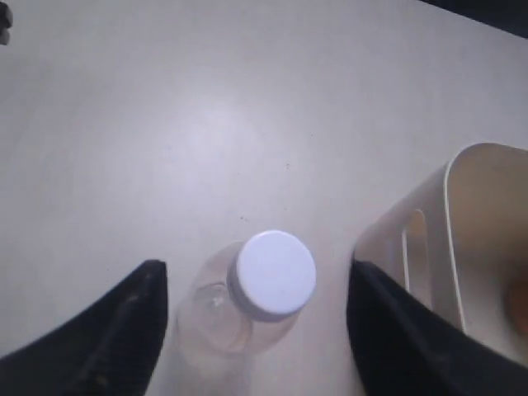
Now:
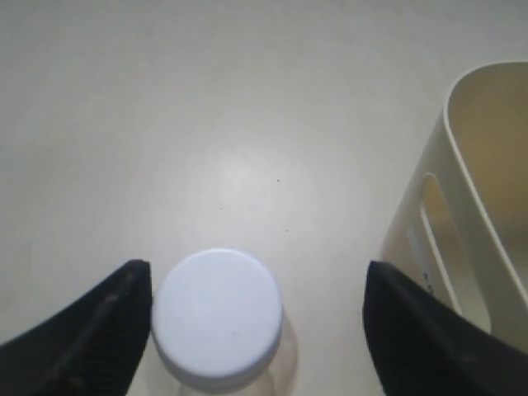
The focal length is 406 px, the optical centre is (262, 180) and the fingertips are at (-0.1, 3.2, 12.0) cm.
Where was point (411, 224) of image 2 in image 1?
[391, 238]
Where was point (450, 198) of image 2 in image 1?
[430, 234]
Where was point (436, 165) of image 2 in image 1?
[426, 206]
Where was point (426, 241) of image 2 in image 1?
[400, 253]
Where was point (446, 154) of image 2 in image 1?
[437, 201]
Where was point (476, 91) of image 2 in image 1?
[472, 158]
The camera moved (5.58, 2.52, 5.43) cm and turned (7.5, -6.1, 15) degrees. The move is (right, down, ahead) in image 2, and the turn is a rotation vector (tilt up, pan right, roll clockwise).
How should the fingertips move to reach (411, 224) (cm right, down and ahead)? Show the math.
Match in image 1: (391, 238)
Lens distortion: small
Without the rotation = (391, 238) rotated by (-7.5, 6.1, -15) degrees = (462, 253)
Parallax in x = 462 − 411 = 51 px
Pixels from centre = 462 − 262 = 200 px
Depth = (focal length × move right − pixels from centre × move ahead) / parallax = (406 × 5.58 − 200 × 5.43) / 51 = (2265.48 − 1086) / 51 = 1179.48 / 51 = 23.1 cm
Right of the camera = (x − centre x) × depth / focal length = (411 − 262) × 23.1 / 406 = 8.5 cm
Down from the camera = (y − centre y) × depth / focal length = (224 − 180) × 23.1 / 406 = 2.5 cm
Offset = (right, down, depth) − fingertips = (8.5, 2.5, 23.1) − (-0.1, 3.2, 12.0) = (8.6, -0.7, 11.1) cm
Would closing now pinch that exact spot? no
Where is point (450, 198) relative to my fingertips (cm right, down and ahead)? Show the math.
Match in image 1: (430, 234)
Lens distortion: small
Without the rotation = (430, 234) rotated by (-7.5, 6.1, -15) degrees = (503, 238)
Parallax in x = 503 − 450 = 53 px
Pixels from centre = 503 − 262 = 241 px
Depth = (focal length × move right − pixels from centre × move ahead) / parallax = (406 × 5.58 − 241 × 5.43) / 53 = (2265.48 − 1308.63) / 53 = 956.85 / 53 = 18.1 cm
Right of the camera = (x − centre x) × depth / focal length = (450 − 262) × 18.1 / 406 = 8.4 cm
Down from the camera = (y − centre y) × depth / focal length = (198 − 180) × 18.1 / 406 = 0.8 cm
Offset = (right, down, depth) − fingertips = (8.4, 0.8, 18.1) − (-0.1, 3.2, 12.0) = (8.5, -2.4, 6.1) cm
Would closing now pinch that exact spot? no
